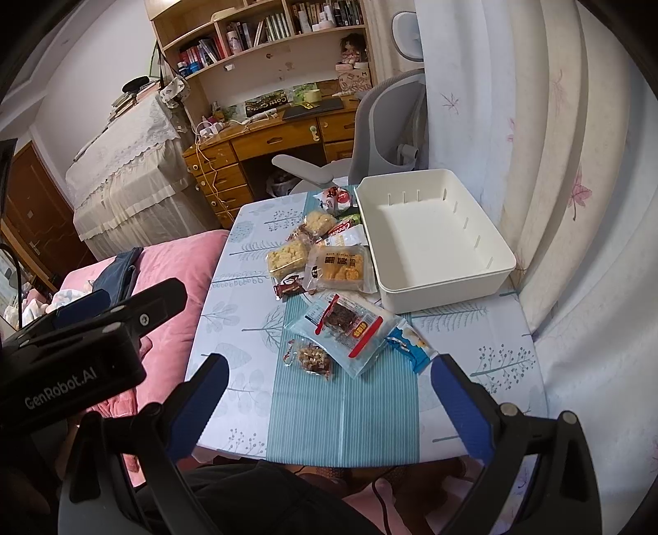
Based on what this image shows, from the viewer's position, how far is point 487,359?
1.094 ft

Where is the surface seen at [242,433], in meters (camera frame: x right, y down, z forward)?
(-0.142, 0.241, 0.337)

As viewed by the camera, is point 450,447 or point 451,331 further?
point 451,331

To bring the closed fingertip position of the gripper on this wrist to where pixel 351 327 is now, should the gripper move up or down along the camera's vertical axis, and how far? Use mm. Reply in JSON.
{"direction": "down", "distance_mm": 29}

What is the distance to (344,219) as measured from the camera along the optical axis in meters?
0.536

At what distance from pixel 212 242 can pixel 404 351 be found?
30.61 inches

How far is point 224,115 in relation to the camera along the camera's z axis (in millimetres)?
1410

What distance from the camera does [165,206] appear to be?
1349mm

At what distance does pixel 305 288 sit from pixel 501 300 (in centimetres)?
36.2

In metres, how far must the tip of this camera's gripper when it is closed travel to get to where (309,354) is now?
0.256

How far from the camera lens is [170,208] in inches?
53.63

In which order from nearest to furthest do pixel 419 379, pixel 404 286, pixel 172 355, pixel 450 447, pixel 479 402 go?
1. pixel 479 402
2. pixel 450 447
3. pixel 419 379
4. pixel 404 286
5. pixel 172 355

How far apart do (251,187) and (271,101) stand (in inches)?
22.77

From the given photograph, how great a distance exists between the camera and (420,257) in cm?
47.7

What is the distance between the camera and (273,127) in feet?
3.571

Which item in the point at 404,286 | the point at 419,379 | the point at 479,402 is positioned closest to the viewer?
the point at 479,402

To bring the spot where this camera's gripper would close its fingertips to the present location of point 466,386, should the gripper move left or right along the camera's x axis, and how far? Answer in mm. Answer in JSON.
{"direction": "right", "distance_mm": 54}

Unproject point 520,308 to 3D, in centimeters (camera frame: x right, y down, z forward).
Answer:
(35.0, 4.6, 36.4)

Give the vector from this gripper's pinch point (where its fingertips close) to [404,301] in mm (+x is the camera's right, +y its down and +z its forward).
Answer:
(111, -10, 242)

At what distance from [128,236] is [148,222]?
279mm

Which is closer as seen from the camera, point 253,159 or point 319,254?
point 319,254

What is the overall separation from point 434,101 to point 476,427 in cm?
68.0

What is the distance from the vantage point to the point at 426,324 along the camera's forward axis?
1.291 feet

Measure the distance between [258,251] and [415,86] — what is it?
61.9cm

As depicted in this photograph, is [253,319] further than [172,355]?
No

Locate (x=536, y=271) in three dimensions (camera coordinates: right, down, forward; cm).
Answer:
(33.9, -2.0, 31.2)

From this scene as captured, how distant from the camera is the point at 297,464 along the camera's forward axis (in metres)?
0.299
